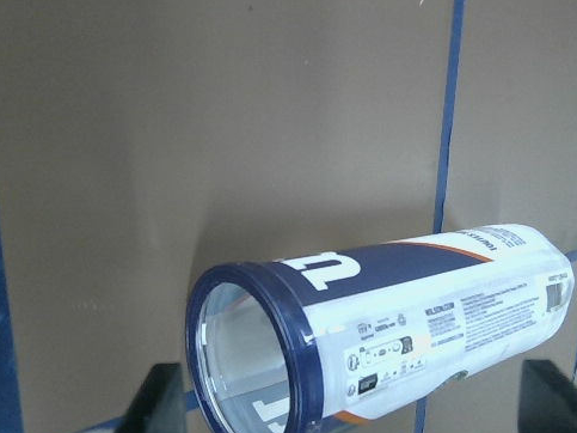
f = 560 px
The depth of pixel (338,79) is 26.6 cm.
From the lens, pixel (532,197) is about 40.2 cm away.
The camera is separated from pixel (219,127) by 23.1 cm.
Between pixel (459,282) and pixel (477,397), the one that comes first in depth is pixel (459,282).
